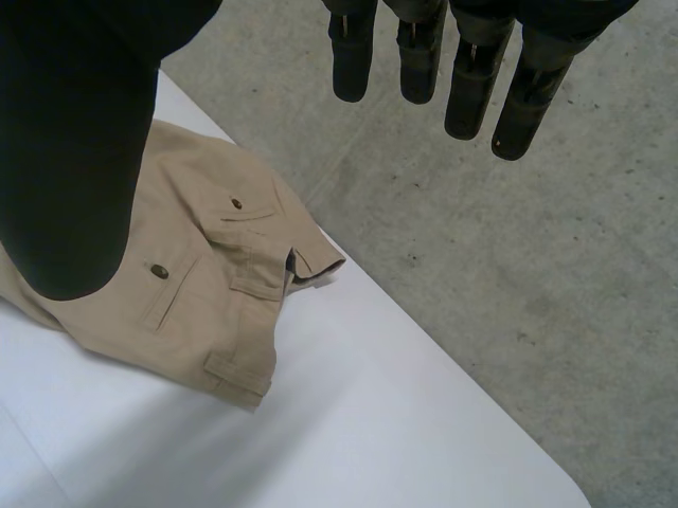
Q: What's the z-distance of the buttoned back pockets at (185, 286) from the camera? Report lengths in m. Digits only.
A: 0.360
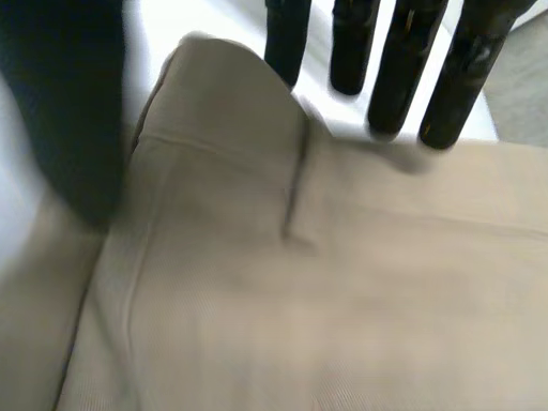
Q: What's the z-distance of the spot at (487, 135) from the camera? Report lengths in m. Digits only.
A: 0.688
